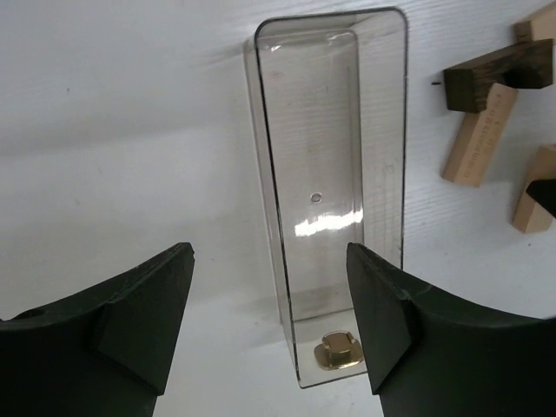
Q1. Is the gripper's horizontal pixel coordinate larger or smaller than the light-tan wood block at x=481, y=130's, when x is measured from the left edge of the camera image?
A1. smaller

Q2. If the gripper moved a little to the right in this view, would it get closer to the light-tan wood block at x=481, y=130?
A2. yes

